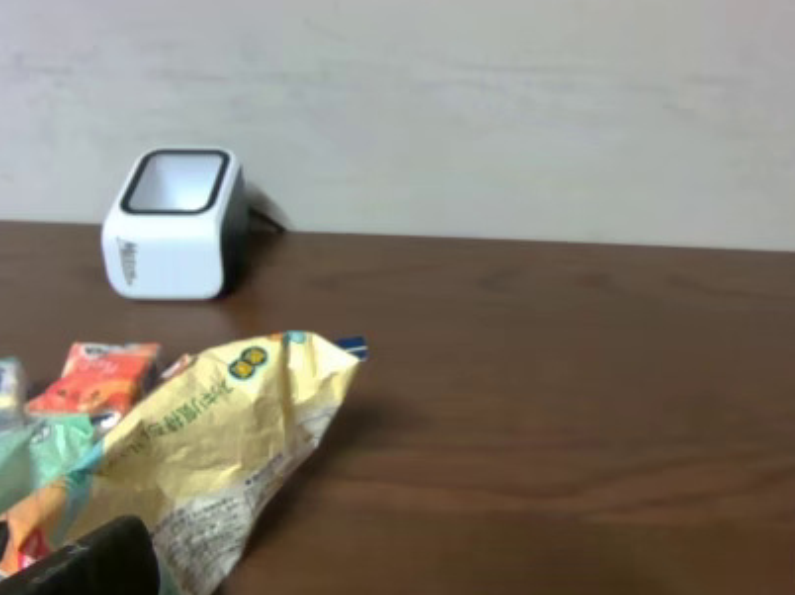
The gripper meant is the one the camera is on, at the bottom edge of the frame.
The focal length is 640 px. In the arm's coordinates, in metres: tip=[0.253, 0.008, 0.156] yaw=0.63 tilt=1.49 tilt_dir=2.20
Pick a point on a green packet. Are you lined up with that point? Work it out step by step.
Green packet: at (8, 467)
Going straight down, the gripper lands: below the picture
Error right in the picture ≈ -0.201 m
Error up in the picture ≈ 0.147 m
Picture right, in the arm's axes = (cos(yaw), sin(yaw)) = (cos(0.63), sin(0.63)) = (0.808, 0.589)
Picture up, in the arm's axes = (-sin(yaw), cos(yaw)) = (-0.589, 0.808)
Move = error right * picture right + error up * picture up = -0.201 * (0.808, 0.589) + 0.147 * (-0.589, 0.808) = (-0.249, 0.000) m
Goal = tip + move = (0.253, 0.008) + (-0.249, 0.000) = (0.004, 0.008) m
Length of the move = sqrt((-0.249)^2 + 0.000^2) = 0.249 m
Lined up (within 0.02 m)? 0.249 >= 0.02, so no
